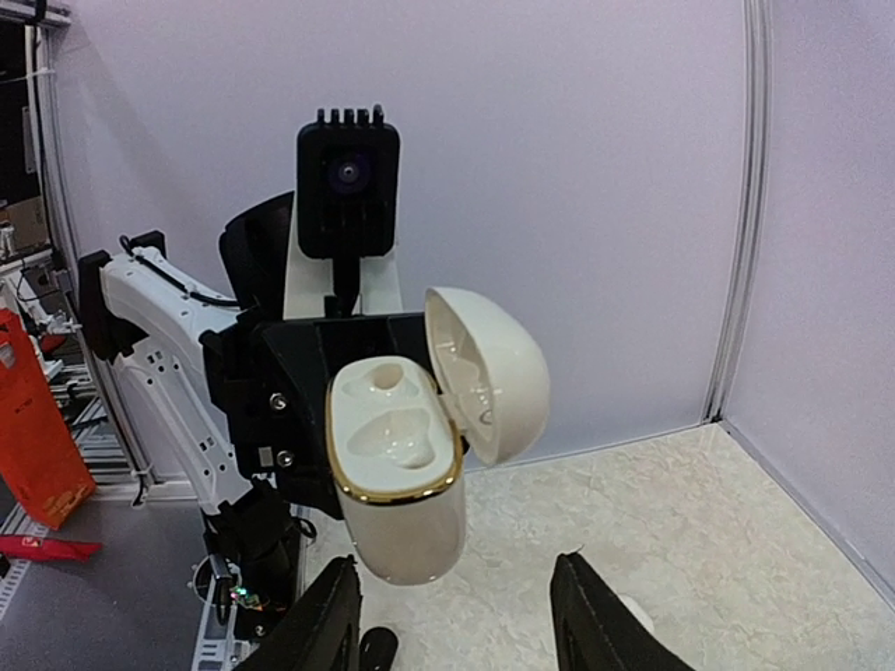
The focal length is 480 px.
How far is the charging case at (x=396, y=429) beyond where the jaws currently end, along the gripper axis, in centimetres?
About 0.6 centimetres
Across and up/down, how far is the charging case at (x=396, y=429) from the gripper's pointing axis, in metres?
Left 0.011 metres; up 0.037 metres
